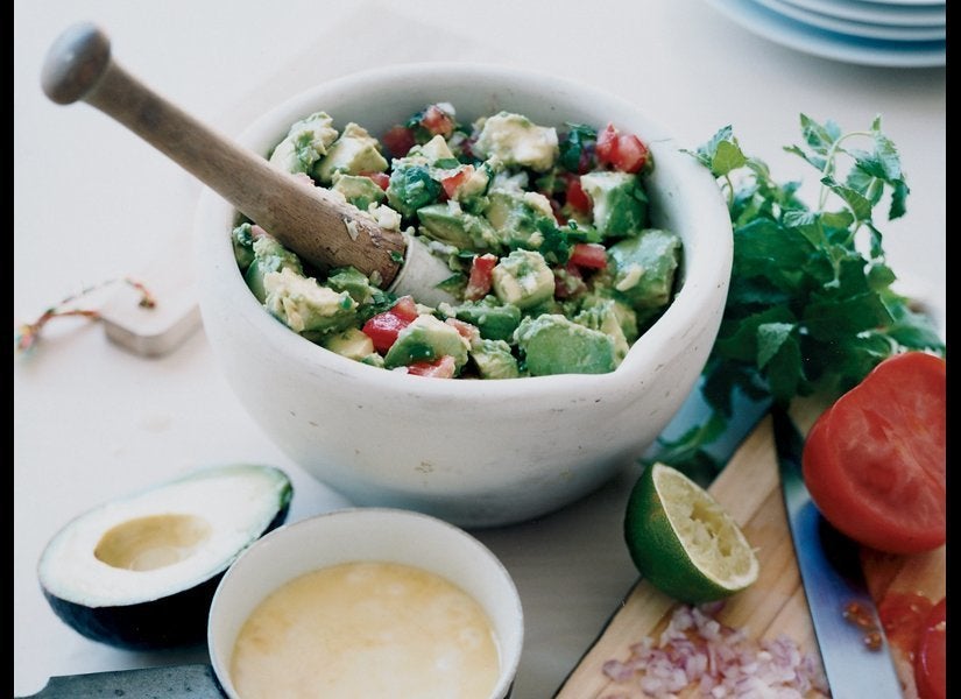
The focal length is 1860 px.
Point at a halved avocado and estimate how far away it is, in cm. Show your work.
Pixel: (159, 556)
Opposite edges: (58, 614), (289, 479)
Apparent span = √((289 − 58)² + (614 − 479)²) = 268 px
Actual span ≈ 10.0 cm
Depth = focal length × actual span ÷ apparent span = 1860 × 10.0 ÷ 268 = 69.4 cm
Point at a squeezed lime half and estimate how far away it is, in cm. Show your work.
Pixel: (686, 538)
Opposite edges: (636, 484), (735, 592)
Apparent span = √((735 − 636)² + (592 − 484)²) = 147 px
Actual span ≈ 5.5 cm
Depth = focal length × actual span ÷ apparent span = 1860 × 5.5 ÷ 147 = 69.6 cm
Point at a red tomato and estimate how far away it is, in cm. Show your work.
Pixel: (884, 457)
Opposite edges: (873, 545), (901, 354)
Apparent span = √((901 − 873)² + (545 − 354)²) = 193 px
Actual span ≈ 7.5 cm
Depth = focal length × actual span ÷ apparent span = 1860 × 7.5 ÷ 193 = 72.3 cm
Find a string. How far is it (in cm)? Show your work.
Pixel: (62, 311)
Opposite edges: (13, 336), (143, 286)
Apparent span = √((143 − 13)² + (336 − 286)²) = 139 px
Actual span ≈ 6.0 cm
Depth = focal length × actual span ÷ apparent span = 1860 × 6.0 ÷ 139 = 80.3 cm
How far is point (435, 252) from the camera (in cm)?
70.6
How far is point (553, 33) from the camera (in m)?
1.05
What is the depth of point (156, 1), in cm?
104.4
